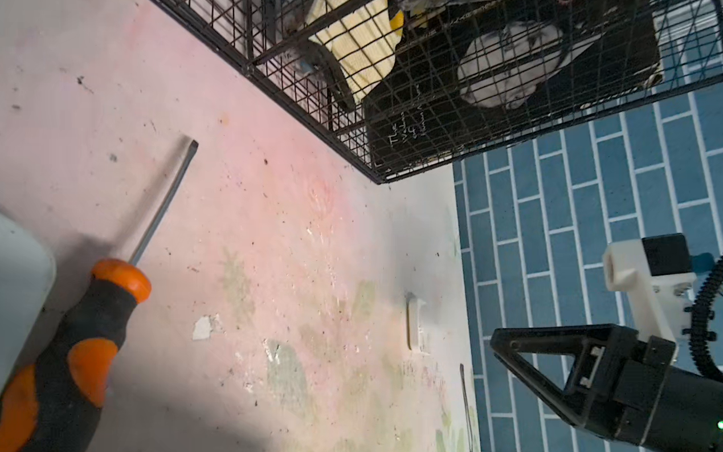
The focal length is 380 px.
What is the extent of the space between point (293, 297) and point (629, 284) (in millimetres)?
238

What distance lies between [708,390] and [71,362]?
1.058 ft

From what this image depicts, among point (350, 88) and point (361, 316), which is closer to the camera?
point (350, 88)

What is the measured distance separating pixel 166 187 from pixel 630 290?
309 mm

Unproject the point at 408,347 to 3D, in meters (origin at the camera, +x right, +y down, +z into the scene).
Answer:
(0.047, 0.119, 0.383)

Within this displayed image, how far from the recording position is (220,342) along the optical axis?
0.175 meters

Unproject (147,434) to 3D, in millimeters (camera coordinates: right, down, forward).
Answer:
(-84, 75, 133)

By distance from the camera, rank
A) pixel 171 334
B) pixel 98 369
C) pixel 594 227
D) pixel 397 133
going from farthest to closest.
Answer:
pixel 594 227, pixel 397 133, pixel 171 334, pixel 98 369

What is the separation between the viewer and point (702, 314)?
0.837 ft

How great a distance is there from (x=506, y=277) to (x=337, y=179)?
0.480 metres

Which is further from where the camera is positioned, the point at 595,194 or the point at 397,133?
the point at 595,194

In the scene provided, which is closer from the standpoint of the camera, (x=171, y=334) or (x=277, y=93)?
(x=171, y=334)

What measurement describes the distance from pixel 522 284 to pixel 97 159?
0.661m

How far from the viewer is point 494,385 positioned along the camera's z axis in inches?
25.58

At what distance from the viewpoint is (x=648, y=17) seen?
28.2cm

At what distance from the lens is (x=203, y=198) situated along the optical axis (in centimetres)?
18.7

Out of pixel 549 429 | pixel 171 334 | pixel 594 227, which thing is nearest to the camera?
pixel 171 334

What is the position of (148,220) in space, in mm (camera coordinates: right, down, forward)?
(-90, -2, 158)

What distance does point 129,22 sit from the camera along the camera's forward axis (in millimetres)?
175

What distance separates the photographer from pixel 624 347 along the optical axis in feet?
0.780

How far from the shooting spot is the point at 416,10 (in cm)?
28.1

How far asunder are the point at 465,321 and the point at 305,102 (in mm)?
451

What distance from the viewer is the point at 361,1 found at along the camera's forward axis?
0.205m
